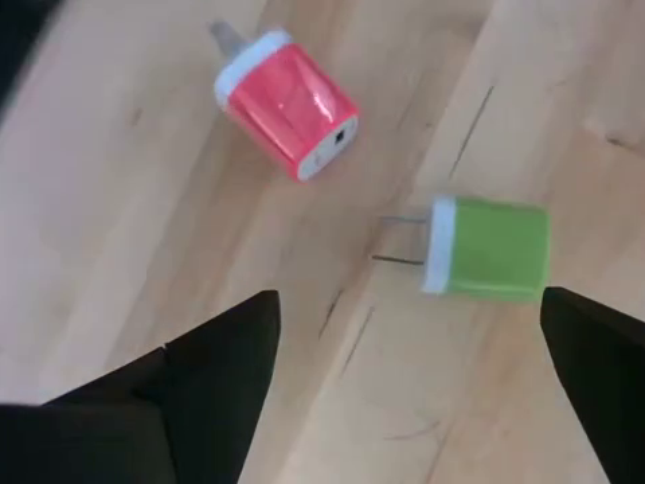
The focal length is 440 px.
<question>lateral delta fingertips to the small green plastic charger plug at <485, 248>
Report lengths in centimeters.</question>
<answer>2.0 cm right</answer>
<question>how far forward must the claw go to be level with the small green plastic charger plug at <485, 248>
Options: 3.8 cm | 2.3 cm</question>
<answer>2.3 cm</answer>
